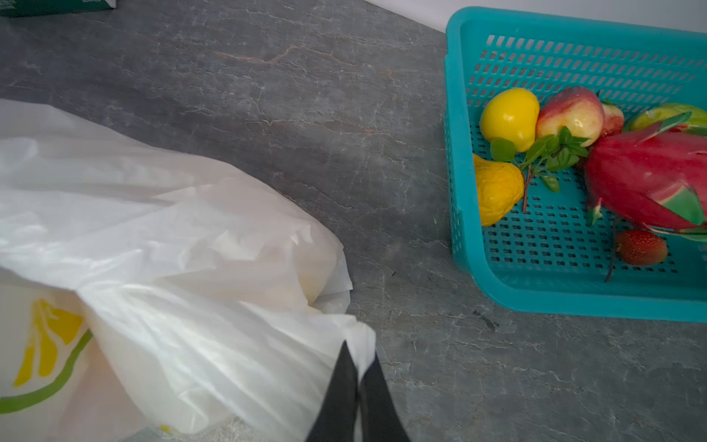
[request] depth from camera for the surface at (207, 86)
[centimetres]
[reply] 32.4 cm
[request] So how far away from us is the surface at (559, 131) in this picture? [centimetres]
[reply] 26.4 cm
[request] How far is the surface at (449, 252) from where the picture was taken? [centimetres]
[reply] 27.7 cm
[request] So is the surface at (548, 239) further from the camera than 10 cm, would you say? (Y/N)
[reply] Y
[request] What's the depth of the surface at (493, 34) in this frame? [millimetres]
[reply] 252 mm
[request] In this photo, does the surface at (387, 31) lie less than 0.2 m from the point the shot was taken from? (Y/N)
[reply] N
